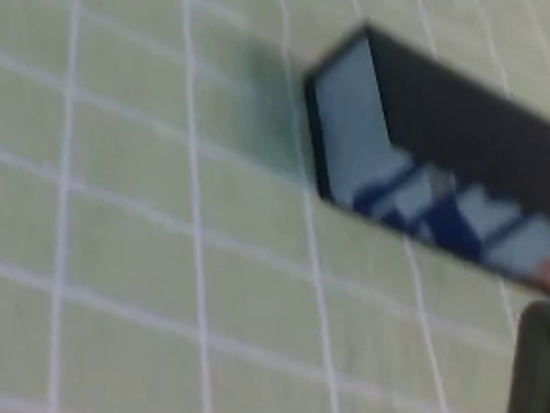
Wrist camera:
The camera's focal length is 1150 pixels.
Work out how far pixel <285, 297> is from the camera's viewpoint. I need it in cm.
38.6
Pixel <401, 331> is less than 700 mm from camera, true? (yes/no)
Yes
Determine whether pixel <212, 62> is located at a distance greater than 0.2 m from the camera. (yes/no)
Yes
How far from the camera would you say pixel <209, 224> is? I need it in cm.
38.5
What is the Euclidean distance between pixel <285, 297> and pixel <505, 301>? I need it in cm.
11.6
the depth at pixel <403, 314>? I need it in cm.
41.9
